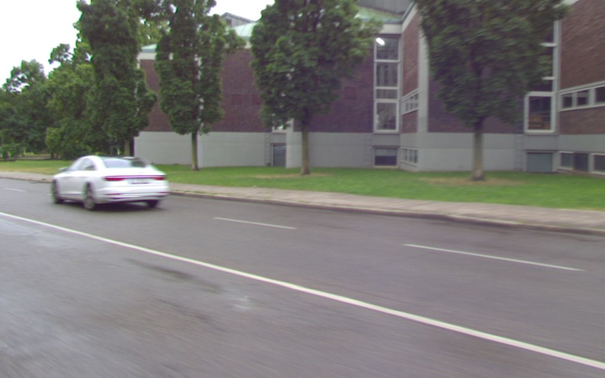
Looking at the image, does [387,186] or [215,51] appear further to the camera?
[215,51]

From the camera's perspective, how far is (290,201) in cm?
1665

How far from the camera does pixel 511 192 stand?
1617cm

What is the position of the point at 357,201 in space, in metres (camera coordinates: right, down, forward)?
(1.71, 0.38, 16.16)

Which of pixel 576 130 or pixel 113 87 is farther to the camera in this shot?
pixel 113 87

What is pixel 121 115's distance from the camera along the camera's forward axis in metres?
40.3

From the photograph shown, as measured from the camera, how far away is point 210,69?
108 feet

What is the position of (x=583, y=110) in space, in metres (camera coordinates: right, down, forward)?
(12.76, -3.43, 22.42)

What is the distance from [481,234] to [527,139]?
16947mm

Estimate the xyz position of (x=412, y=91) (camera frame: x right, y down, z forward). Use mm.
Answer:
(5921, -5094, 27627)

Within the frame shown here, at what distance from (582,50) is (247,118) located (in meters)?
24.4

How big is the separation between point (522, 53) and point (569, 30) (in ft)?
28.3

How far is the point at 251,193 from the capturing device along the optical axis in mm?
20202

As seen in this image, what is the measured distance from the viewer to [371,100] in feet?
106

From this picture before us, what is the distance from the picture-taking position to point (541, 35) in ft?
57.0

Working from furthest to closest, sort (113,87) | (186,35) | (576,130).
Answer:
(113,87), (186,35), (576,130)

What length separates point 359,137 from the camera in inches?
1283

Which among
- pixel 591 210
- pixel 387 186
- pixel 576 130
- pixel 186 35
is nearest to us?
pixel 591 210

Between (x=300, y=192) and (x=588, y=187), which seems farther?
(x=300, y=192)

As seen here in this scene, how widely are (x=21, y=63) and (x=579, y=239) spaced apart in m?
77.6

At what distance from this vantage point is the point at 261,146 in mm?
40105

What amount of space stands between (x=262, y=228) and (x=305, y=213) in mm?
2976

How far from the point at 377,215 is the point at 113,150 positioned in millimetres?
75782
